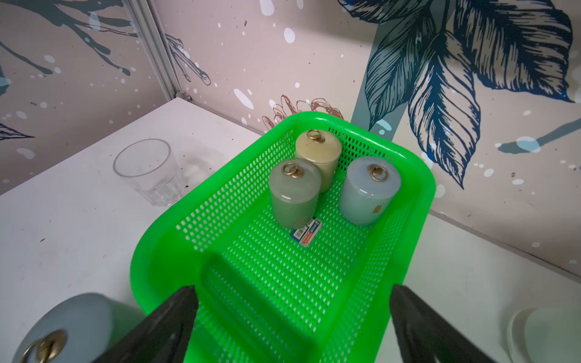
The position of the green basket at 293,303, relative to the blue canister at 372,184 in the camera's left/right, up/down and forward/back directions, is 4.5 in left, 6.0 in down and 0.6 in back.
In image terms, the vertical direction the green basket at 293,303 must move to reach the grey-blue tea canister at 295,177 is up.
